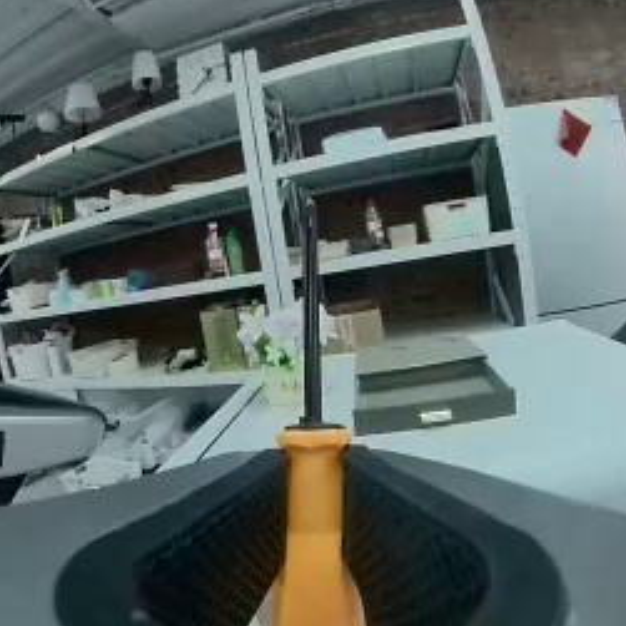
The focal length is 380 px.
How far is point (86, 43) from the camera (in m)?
2.269
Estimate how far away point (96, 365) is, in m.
1.853
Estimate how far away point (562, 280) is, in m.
1.353
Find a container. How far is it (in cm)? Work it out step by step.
Position in the image: (447, 220)
Opposite edges: (424, 224), (486, 214)
Span in pixels = √((486 - 424)² + (224 - 214)²) = 63 px
True span ≈ 24.4 cm
Distance = focal length · true span / span in pixels = 380 · 24.4 / 63 = 147.2 cm
